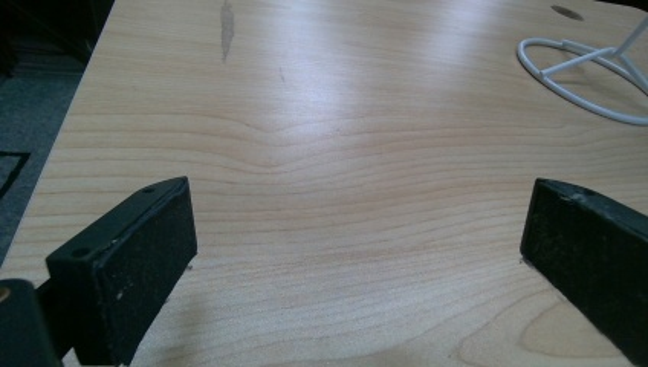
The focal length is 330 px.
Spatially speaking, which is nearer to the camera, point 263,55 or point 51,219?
point 51,219

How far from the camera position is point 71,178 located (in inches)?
5.13

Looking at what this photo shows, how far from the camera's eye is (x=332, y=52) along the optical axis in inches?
9.49

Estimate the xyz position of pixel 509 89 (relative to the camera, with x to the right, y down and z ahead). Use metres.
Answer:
(0.148, -0.075, 0.264)

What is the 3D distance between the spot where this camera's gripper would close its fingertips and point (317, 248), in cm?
3.5

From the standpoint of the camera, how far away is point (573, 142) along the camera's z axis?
230mm

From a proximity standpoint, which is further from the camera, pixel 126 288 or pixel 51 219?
pixel 51 219

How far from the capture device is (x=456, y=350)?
0.385 ft

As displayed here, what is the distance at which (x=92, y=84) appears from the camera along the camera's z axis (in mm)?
167

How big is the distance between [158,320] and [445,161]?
0.156 meters

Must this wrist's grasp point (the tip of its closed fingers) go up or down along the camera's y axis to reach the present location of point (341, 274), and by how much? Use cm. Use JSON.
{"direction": "down", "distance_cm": 3.3}

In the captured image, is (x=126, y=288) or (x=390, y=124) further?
(x=390, y=124)

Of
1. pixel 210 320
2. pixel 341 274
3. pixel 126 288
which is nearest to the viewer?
pixel 126 288

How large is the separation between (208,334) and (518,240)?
140mm

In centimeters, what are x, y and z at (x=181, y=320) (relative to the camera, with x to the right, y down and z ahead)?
(-4.6, 4.4, 10.6)

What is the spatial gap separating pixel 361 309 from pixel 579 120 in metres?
0.248

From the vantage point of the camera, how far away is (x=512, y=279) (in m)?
0.143

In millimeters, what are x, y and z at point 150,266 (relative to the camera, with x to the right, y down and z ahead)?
(-38, 18, 73)

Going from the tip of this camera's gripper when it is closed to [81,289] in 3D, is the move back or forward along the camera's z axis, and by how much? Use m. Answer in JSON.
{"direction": "back", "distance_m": 0.054}

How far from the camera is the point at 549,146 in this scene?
220mm

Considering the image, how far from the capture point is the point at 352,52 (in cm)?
24.7

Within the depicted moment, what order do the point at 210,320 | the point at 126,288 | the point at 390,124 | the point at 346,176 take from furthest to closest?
the point at 390,124
the point at 346,176
the point at 210,320
the point at 126,288

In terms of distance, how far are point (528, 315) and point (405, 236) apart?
0.057 meters

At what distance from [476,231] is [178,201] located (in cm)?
13.2

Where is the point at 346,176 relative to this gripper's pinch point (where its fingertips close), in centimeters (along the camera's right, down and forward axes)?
(0.1, -0.5, 5.1)

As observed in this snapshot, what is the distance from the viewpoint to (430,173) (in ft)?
0.580
